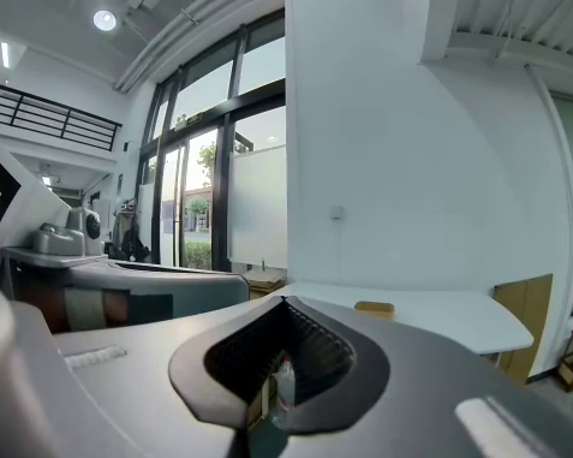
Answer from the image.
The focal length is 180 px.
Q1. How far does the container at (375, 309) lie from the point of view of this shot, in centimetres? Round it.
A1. 73

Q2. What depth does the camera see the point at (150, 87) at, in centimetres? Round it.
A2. 297

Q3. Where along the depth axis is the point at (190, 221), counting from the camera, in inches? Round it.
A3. 93

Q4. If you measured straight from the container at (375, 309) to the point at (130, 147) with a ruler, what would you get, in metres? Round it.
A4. 4.75

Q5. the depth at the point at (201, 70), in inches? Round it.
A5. 96

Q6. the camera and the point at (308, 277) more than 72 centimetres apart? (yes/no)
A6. Yes.

